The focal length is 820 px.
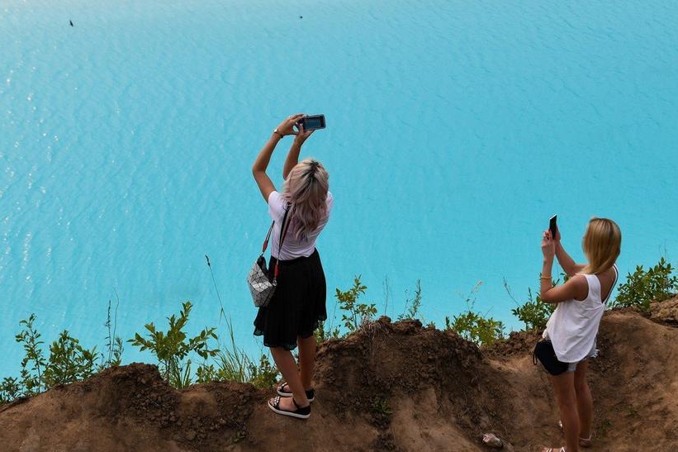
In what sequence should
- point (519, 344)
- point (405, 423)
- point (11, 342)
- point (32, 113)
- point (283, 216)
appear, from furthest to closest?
point (32, 113)
point (11, 342)
point (519, 344)
point (405, 423)
point (283, 216)

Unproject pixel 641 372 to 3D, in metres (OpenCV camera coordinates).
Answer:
(1.86, 0.90, 5.02)

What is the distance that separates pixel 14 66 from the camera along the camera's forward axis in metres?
12.7

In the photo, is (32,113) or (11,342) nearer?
(11,342)

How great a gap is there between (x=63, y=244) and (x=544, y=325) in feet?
19.1

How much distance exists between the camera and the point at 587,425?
4.55 metres

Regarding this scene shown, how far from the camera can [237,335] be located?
808 centimetres

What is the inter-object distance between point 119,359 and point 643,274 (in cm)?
364

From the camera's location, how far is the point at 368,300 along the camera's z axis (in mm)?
8633

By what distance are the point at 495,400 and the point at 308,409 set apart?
125 cm

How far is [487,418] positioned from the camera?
484cm

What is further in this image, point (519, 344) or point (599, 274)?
point (519, 344)

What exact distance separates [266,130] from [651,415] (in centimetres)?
763

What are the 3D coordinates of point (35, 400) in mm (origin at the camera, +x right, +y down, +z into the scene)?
(-1570, 903, 4251)

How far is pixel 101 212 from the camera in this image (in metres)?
9.71

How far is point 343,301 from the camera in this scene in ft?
17.7

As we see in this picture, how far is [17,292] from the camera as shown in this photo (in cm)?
857

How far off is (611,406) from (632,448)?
36 centimetres

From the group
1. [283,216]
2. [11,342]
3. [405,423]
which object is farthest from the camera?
[11,342]

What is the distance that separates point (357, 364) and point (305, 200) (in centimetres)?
139

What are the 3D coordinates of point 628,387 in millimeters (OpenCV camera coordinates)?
(1768, 990, 4989)

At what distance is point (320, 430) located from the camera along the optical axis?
443 cm

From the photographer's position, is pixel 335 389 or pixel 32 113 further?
pixel 32 113
